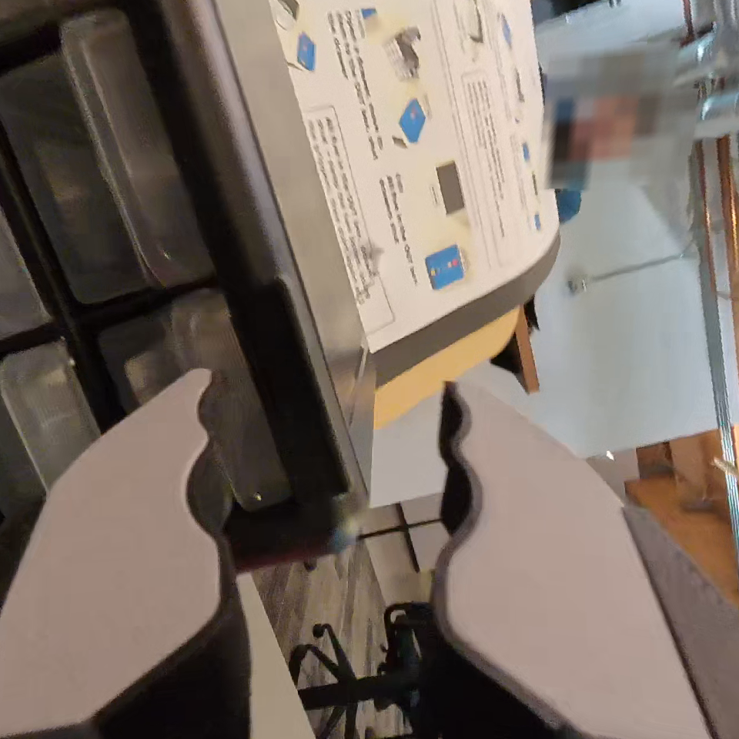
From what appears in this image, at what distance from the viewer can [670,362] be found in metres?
4.780

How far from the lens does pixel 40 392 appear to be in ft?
0.491

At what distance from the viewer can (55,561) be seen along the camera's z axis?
76 mm

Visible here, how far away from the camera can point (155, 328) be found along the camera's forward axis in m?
0.152

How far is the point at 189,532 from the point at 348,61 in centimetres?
34.6

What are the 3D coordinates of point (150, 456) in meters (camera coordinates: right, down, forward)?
(-0.035, 0.014, 0.097)

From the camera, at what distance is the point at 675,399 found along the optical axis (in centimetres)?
484.5

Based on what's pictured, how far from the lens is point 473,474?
9.8 cm

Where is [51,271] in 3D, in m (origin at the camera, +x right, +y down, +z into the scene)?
(-0.078, -0.023, 0.150)

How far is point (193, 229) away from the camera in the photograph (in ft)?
0.461

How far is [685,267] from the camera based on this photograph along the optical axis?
462.6 cm

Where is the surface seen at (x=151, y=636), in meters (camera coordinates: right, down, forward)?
(-0.025, 0.031, 0.067)

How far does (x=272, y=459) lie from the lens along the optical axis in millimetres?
150
